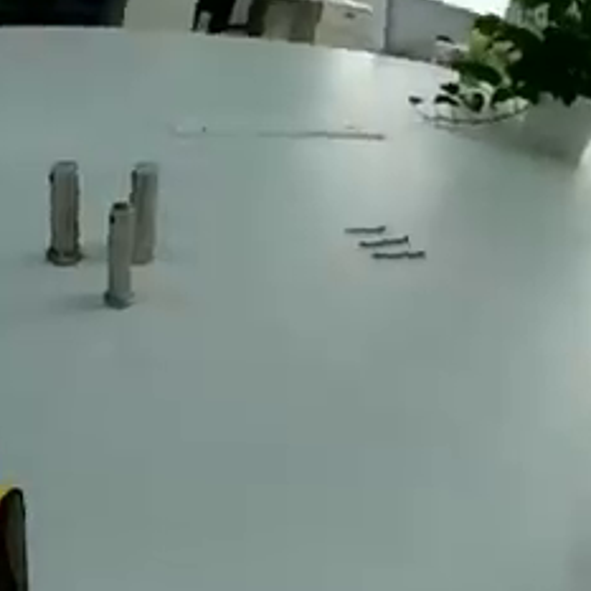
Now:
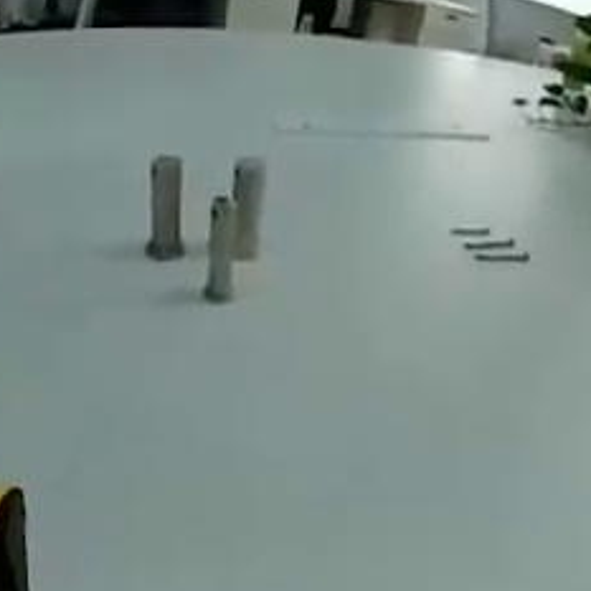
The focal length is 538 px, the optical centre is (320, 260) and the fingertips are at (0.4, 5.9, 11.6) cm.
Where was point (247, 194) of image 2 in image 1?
[143, 198]
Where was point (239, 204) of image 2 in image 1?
[137, 209]
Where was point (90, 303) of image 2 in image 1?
out of view
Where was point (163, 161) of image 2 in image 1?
[61, 167]
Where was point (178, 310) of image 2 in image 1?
[82, 317]
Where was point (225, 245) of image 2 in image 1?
[124, 251]
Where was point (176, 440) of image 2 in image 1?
[92, 445]
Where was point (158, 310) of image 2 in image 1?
[63, 318]
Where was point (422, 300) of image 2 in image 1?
[322, 301]
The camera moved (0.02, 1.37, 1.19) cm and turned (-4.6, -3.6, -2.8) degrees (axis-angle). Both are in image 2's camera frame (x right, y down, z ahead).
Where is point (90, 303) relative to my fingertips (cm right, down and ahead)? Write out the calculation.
In image 1: out of view, so can't triangulate
Depth by eye ≈ 29.5 cm
Right of the camera ≈ -13.5 cm
Down from the camera ≈ 2.5 cm
Offset = (right, down, depth) − fingertips = (-13.5, 2.5, 29.5) − (0.4, 5.9, 11.6) = (-13.9, -3.4, 17.9) cm
Would the fingertips close on that exact spot? no
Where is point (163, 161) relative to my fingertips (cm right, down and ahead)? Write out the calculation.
In image 1: (61, 167)
Lens distortion: too large to triangulate
Depth by eye ≈ 31.7 cm
Right of the camera ≈ -9.6 cm
Down from the camera ≈ -6.1 cm
Offset = (right, down, depth) − fingertips = (-9.6, -6.1, 31.7) − (0.4, 5.9, 11.6) = (-10.0, -12.0, 20.1) cm
Would the fingertips close on that exact spot? no
